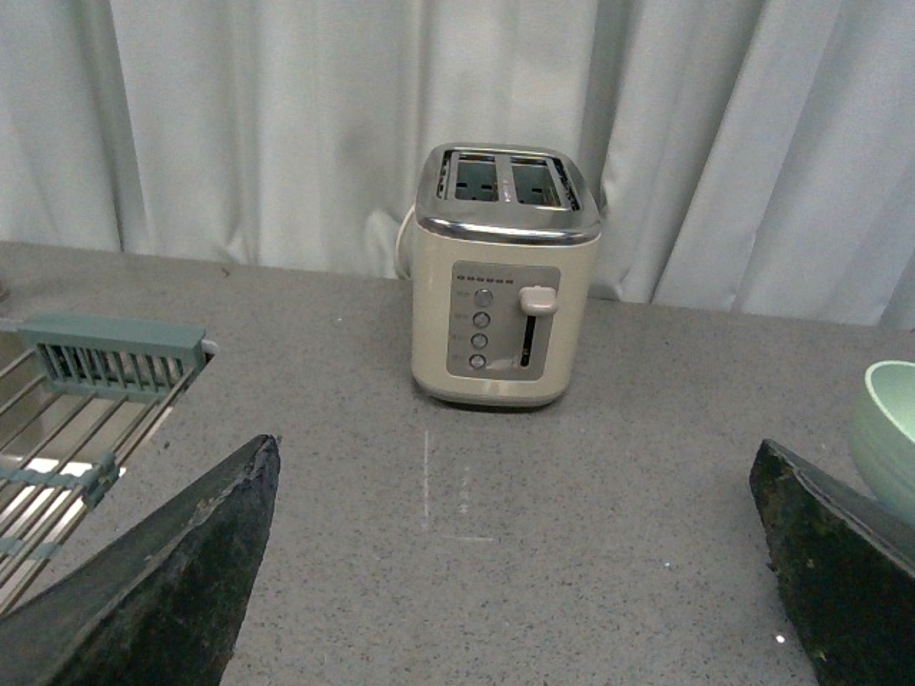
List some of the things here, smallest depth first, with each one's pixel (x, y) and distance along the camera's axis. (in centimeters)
- light green bowl: [882, 429], 31.2 cm
- beige toaster: [505, 239], 42.4 cm
- white curtain: [758, 156], 60.3 cm
- gray dish rack: [80, 393], 62.7 cm

